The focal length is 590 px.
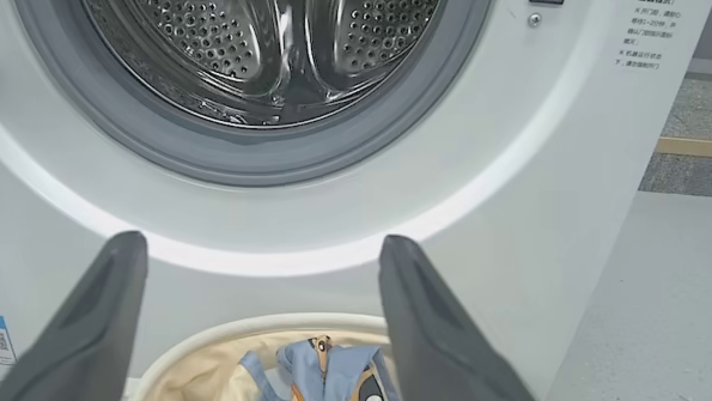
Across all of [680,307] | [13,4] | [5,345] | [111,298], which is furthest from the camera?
[680,307]

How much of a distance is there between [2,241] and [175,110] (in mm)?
198

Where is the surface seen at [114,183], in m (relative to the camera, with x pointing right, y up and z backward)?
(-0.205, 0.014, -0.478)

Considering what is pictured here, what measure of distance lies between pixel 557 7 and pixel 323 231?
0.244 metres

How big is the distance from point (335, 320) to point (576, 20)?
11.58 inches

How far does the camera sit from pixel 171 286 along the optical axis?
1.686 ft

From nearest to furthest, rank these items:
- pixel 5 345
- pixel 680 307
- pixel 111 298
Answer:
pixel 111 298
pixel 5 345
pixel 680 307

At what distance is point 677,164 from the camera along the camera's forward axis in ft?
3.974

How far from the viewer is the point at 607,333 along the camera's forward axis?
85.9 centimetres

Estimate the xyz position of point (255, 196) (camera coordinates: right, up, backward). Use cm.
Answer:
(-8.4, 0.2, -48.8)

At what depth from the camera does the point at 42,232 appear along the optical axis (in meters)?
0.482

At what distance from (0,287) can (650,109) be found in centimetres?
56.1

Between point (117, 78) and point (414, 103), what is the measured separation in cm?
23.4

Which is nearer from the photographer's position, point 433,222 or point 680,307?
point 433,222

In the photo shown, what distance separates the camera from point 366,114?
44.7 cm

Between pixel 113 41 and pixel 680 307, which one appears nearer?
pixel 113 41

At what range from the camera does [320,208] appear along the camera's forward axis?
491 millimetres

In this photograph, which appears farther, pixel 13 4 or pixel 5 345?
pixel 5 345

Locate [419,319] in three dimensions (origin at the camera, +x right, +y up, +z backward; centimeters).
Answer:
(0.9, -1.7, -8.6)

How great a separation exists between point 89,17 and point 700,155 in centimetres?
115.6

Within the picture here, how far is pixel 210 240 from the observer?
1.666 ft

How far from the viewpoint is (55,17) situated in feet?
1.327

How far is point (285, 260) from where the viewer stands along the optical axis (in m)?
0.510
